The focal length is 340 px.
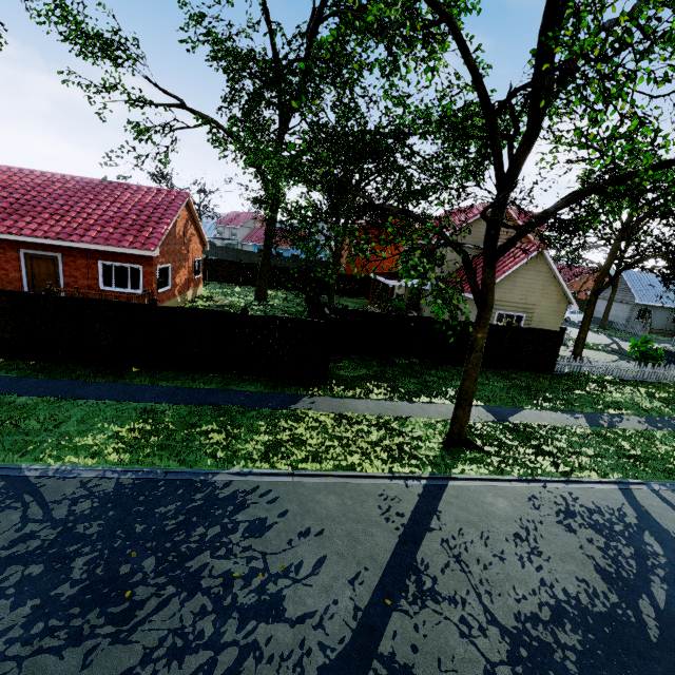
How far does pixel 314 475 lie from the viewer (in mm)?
8039

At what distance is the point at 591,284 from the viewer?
176 ft

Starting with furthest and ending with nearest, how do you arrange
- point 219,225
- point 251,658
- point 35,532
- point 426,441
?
point 219,225 > point 426,441 > point 35,532 > point 251,658

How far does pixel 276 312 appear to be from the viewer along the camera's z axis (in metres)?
23.4

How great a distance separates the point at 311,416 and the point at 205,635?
624cm

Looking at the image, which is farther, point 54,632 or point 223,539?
point 223,539

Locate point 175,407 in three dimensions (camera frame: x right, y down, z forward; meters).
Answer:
(-4.75, 2.06, 9.90)

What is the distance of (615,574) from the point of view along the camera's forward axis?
6.39m

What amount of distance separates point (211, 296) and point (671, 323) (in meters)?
51.0

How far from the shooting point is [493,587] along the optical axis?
228 inches

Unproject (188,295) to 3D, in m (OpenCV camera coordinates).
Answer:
(-10.34, -2.89, 23.38)

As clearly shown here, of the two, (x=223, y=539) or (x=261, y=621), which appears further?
(x=223, y=539)

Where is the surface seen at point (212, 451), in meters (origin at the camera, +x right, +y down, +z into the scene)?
(-3.09, 2.83, 8.34)

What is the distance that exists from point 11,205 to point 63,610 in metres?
20.1

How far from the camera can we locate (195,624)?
468 cm

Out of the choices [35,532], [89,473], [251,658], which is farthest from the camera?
[89,473]

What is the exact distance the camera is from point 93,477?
711 centimetres

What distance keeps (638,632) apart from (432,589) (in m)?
3.24

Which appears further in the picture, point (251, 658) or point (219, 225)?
point (219, 225)

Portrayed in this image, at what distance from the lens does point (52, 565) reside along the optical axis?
17.1 ft

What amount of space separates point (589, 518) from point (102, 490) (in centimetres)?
1062

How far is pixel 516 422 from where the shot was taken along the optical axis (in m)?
11.9

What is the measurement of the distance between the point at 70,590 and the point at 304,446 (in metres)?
5.09
